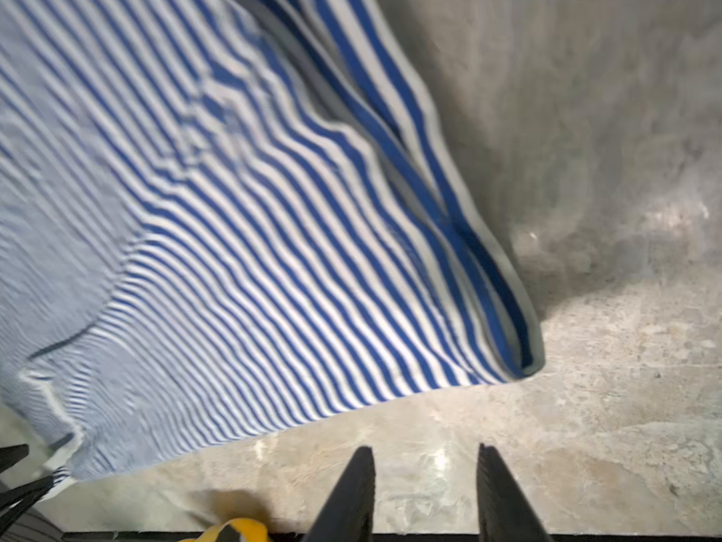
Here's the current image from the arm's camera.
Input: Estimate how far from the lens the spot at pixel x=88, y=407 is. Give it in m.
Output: Around 0.312 m
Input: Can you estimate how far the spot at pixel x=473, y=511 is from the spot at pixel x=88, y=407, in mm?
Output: Around 303 mm
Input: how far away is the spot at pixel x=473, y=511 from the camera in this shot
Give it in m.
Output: Around 0.167 m
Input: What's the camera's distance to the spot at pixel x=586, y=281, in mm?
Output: Around 96 mm
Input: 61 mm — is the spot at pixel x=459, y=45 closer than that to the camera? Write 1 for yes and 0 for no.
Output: 0
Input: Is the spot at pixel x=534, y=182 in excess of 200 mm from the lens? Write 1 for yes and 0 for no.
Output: 0
